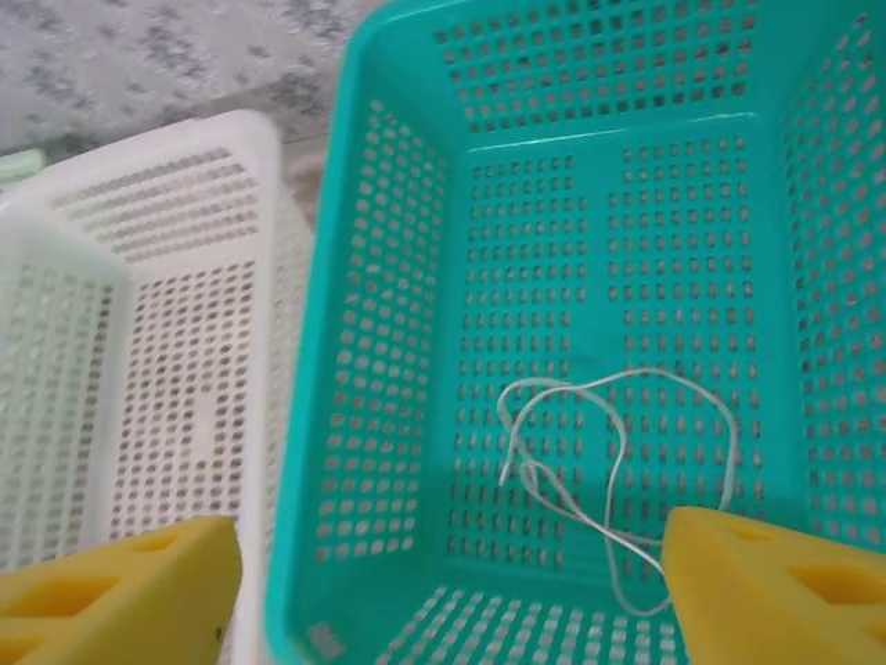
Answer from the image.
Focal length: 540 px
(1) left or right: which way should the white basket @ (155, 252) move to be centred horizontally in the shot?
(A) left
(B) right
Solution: B
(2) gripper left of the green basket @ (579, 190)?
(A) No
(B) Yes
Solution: B
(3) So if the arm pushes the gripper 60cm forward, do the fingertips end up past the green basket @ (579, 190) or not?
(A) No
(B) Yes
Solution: B
